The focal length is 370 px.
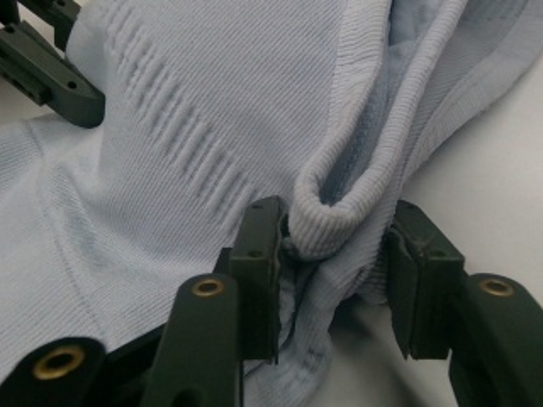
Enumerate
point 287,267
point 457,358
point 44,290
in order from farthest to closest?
point 44,290 → point 287,267 → point 457,358

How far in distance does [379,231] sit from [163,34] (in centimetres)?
9.9

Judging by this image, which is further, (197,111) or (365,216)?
(197,111)

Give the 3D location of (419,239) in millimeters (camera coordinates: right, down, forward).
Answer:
(31, 8, 75)

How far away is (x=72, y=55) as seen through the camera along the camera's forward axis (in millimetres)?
148

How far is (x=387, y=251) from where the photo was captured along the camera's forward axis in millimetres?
85

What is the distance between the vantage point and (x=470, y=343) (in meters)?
0.06

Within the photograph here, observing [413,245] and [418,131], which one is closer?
[413,245]

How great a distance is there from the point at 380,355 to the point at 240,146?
0.07m

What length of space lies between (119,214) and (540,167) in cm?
13.4

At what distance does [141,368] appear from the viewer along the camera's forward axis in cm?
6.5

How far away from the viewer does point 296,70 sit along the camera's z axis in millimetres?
97

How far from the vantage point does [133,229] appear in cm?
11.5

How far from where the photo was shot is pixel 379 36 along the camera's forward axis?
3.56 inches

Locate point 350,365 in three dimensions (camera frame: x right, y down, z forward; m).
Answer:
(0.021, 0.043, 0.096)

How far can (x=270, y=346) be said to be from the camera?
74 millimetres

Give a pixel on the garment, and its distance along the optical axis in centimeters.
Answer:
[194,109], 10.4 centimeters

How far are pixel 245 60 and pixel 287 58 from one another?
12 millimetres
